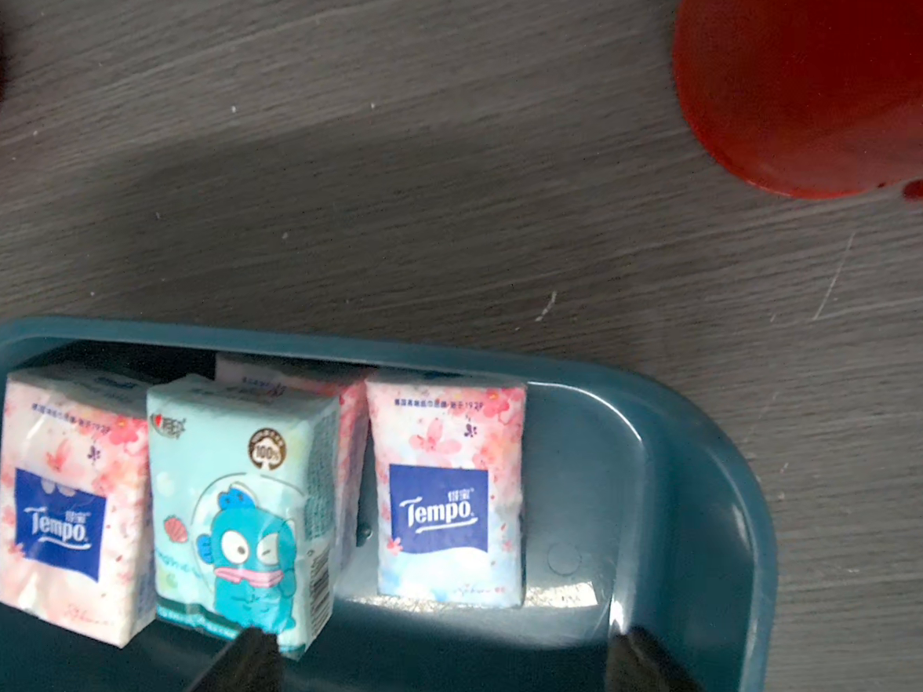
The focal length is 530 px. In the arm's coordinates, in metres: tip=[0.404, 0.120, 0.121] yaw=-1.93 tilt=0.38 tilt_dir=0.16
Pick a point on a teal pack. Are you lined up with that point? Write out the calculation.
Teal pack: at (242, 446)
Spot straight below the gripper: (509, 487)
Gap right in the picture ≈ -0.069 m
Gap up in the picture ≈ 0.018 m
Picture right, in the arm's axes = (cos(yaw), sin(yaw)) = (cos(-1.93), sin(-1.93)) = (-0.352, -0.936)
Picture up, in the arm's axes = (-sin(yaw), cos(yaw)) = (0.936, -0.352)
Move = gap right × picture right + gap up × picture up = -0.069 × (-0.352, -0.936) + 0.018 × (0.936, -0.352) = (0.041, 0.058) m
Goal = tip + move = (0.404, 0.120) + (0.041, 0.058) = (0.445, 0.178) m
Distance to move = √(0.041² + 0.058²) = 0.071 m
Lined up (within 0.02 m)? 0.071 ≥ 0.02, so no
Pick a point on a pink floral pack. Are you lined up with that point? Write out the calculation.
Pink floral pack: at (446, 427)
Spot straight below the gripper: (509, 487)
Gap right in the picture ≈ -0.020 m
Gap up in the picture ≈ 0.018 m
Picture right, in the arm's axes = (cos(yaw), sin(yaw)) = (cos(-1.93), sin(-1.93)) = (-0.352, -0.936)
Picture up, in the arm's axes = (-sin(yaw), cos(yaw)) = (0.936, -0.352)
Move = gap right × picture right + gap up × picture up = -0.020 × (-0.352, -0.936) + 0.018 × (0.936, -0.352) = (0.024, 0.012) m
Goal = tip + move = (0.404, 0.120) + (0.024, 0.012) = (0.428, 0.132) m
Distance to move = √(0.024² + 0.012²) = 0.027 m
Lined up (within 0.02 m)? 0.027 ≥ 0.02, so no
